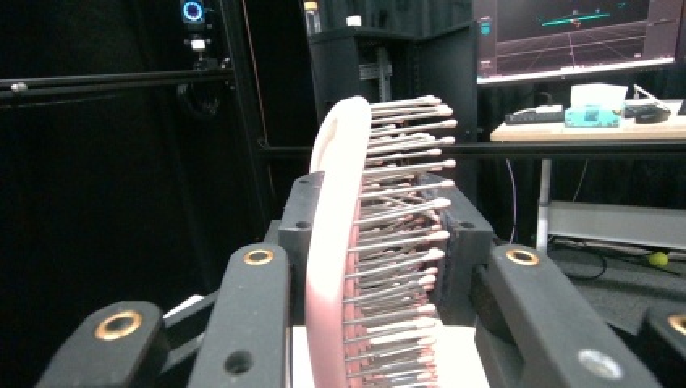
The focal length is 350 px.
<question>What's the depth of the brush at x=337, y=243 in this frame?</question>
<answer>0.074 m, roughly.</answer>
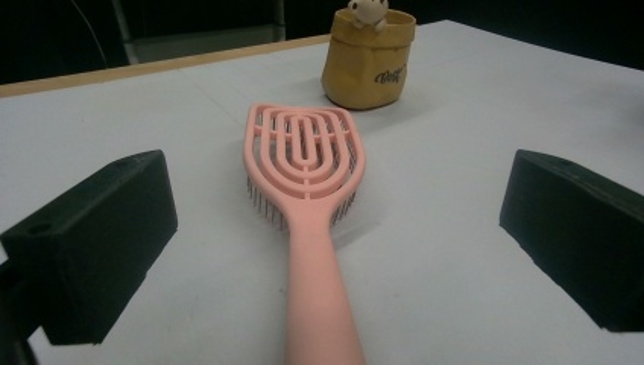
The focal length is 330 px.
<question>What's the depth of the spot at pixel x=172, y=315 in this frame?</question>
<answer>0.147 m, roughly.</answer>
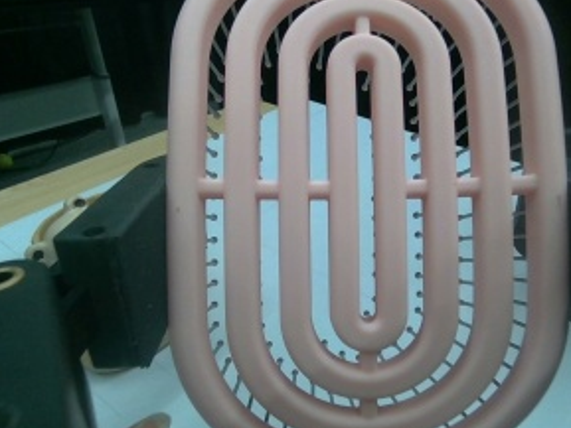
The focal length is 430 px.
<question>What's the depth of the spot at pixel x=336, y=316 in this frame?</question>
<answer>0.074 m, roughly.</answer>
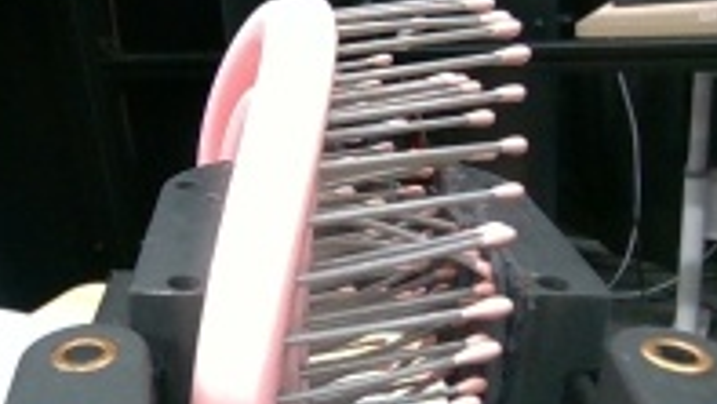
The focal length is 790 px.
<question>What's the depth of the spot at pixel x=518, y=285 in this frame?</question>
<answer>0.085 m, roughly.</answer>
